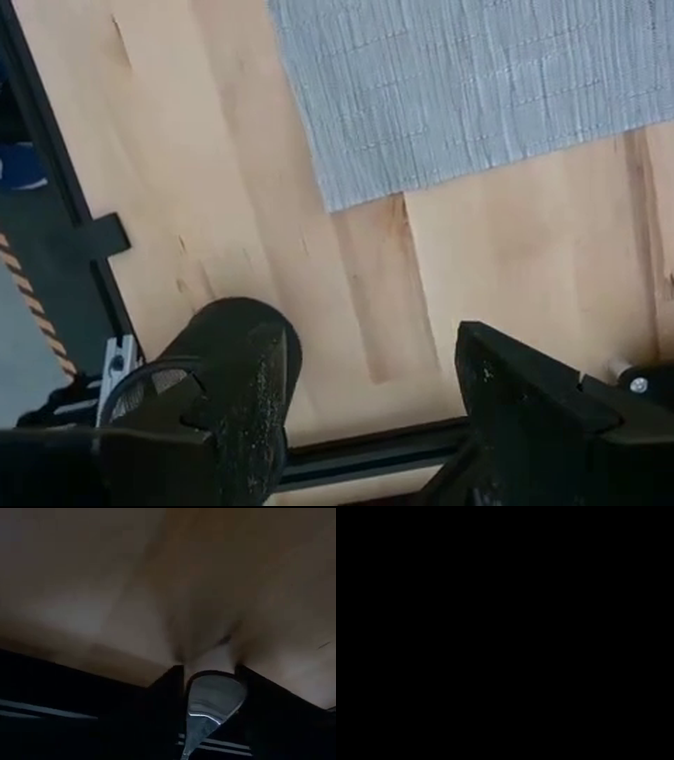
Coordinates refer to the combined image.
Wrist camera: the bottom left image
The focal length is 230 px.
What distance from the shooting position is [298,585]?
0.064 metres

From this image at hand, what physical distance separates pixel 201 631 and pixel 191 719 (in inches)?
1.56

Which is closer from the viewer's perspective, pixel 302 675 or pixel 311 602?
pixel 311 602

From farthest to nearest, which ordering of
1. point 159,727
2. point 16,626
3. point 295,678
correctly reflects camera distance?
1. point 295,678
2. point 16,626
3. point 159,727

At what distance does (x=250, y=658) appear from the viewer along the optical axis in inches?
3.75

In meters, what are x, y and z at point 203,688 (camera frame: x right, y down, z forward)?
(0.014, 0.021, 0.088)

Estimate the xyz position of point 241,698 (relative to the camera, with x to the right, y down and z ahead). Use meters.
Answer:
(0.030, 0.026, 0.088)

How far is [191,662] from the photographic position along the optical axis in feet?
0.323

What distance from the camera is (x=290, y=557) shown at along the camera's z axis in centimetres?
5.7

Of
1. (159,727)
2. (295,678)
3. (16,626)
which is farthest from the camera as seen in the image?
(295,678)

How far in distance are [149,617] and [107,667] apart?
3.8cm

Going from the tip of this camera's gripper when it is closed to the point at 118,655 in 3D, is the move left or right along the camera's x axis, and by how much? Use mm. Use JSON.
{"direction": "left", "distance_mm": 42}

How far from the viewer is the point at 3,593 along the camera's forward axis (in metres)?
0.073

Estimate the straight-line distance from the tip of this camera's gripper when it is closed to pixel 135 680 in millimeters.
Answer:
37

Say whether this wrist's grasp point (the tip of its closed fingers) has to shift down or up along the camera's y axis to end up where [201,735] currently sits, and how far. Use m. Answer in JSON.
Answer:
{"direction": "down", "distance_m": 0.026}

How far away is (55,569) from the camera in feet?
0.211

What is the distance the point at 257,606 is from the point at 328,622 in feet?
0.098

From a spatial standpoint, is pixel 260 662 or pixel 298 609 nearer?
pixel 298 609

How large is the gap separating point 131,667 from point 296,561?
0.076m

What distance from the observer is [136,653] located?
0.096 m

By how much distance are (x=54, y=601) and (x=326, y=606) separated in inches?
3.45

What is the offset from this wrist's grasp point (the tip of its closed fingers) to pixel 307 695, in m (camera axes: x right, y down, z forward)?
(0.059, 0.016, 0.015)

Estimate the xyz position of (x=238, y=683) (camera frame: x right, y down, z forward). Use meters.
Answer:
(0.028, 0.020, 0.086)

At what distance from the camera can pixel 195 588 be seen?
67 mm

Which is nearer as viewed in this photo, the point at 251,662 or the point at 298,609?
the point at 298,609

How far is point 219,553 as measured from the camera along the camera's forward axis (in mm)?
57

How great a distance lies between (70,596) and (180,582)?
3.3 centimetres
